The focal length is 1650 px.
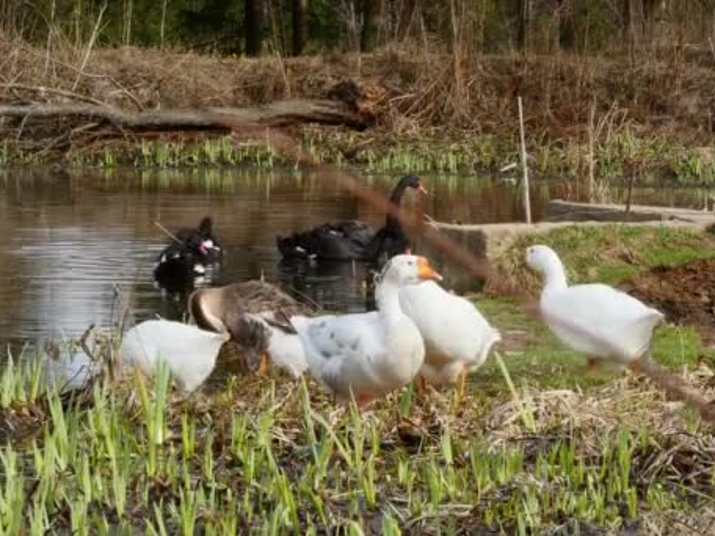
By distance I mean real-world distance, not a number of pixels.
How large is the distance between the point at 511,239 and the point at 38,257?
4865 mm

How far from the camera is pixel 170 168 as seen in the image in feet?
93.2

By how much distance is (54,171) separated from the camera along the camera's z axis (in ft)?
89.6

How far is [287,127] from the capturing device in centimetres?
3070

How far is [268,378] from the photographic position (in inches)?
369

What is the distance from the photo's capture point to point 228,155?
96.6 ft

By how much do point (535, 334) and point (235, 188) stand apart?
13.9 m

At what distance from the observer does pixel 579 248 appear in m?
14.3

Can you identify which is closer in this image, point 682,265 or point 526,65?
point 682,265

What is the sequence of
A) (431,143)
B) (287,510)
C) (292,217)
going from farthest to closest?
(431,143)
(292,217)
(287,510)

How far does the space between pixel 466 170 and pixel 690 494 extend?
71.1ft

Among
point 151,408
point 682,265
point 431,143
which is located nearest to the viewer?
point 151,408

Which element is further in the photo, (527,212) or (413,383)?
(527,212)

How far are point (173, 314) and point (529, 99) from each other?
18164 mm

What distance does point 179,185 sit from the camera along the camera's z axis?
82.6 ft

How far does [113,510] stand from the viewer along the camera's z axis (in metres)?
6.73

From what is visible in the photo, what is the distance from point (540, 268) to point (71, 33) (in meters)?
31.8

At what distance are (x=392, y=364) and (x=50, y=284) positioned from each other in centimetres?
725

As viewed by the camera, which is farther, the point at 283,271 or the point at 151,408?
the point at 283,271

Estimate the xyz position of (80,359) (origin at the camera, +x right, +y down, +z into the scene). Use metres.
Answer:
(-1.80, 0.60, 10.77)

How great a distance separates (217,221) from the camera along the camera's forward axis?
2002 cm

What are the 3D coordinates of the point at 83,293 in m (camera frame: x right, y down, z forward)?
(-2.28, 0.22, 13.82)

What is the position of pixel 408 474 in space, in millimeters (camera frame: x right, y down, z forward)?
(217, 878, 7024)
